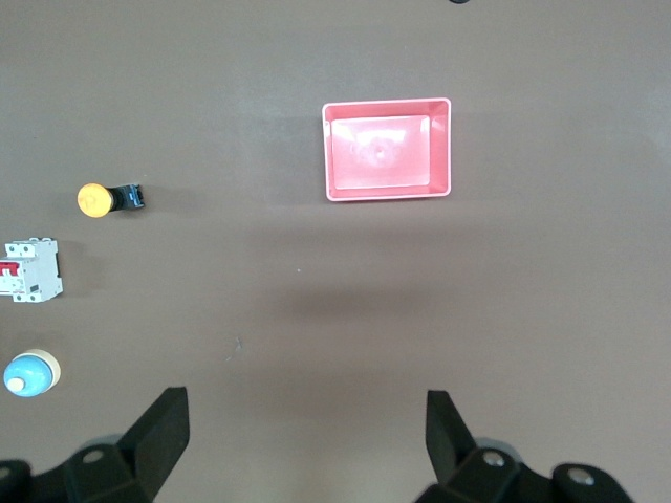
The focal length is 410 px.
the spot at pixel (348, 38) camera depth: 50.1 cm.
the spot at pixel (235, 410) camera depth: 59.9 cm.
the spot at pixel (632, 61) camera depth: 50.8 cm.
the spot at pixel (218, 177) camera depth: 53.2 cm.
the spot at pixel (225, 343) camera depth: 57.8 cm.
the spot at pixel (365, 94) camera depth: 51.4 cm.
